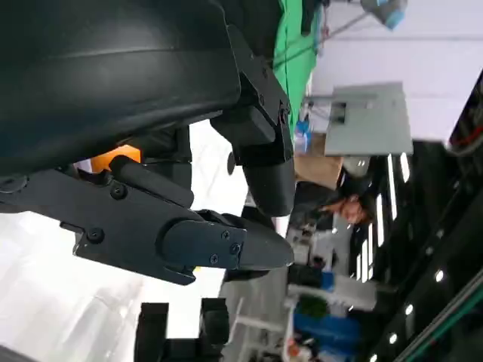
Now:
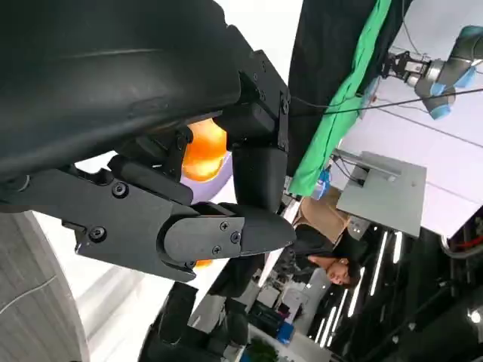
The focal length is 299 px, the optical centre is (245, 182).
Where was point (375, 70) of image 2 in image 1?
[313, 2]
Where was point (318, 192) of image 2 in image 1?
[303, 145]
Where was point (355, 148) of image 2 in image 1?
[326, 88]
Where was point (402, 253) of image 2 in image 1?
[411, 169]
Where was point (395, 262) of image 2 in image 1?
[405, 180]
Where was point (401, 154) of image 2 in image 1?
[374, 76]
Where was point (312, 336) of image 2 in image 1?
[353, 274]
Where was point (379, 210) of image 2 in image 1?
[368, 140]
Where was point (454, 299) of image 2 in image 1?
[471, 194]
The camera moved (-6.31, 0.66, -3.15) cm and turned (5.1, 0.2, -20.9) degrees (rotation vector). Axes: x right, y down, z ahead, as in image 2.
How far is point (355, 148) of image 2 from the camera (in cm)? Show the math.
Match in image 1: (326, 88)
Lens distortion: small
With the camera's turn undone = (326, 88) rotated by (-5.1, -0.2, 20.9) degrees = (346, 150)
Parallax in x = 346 - 355 = -9 px, too small to triangulate
Depth ≈ 225.4 cm
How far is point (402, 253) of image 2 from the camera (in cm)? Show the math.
Match in image 1: (411, 169)
Lens distortion: small
With the camera's turn undone = (411, 169) rotated by (-5.1, -0.2, 20.9) degrees = (400, 255)
Parallax in x = 400 - 402 = -2 px, too small to triangulate
Depth ≈ 461.2 cm
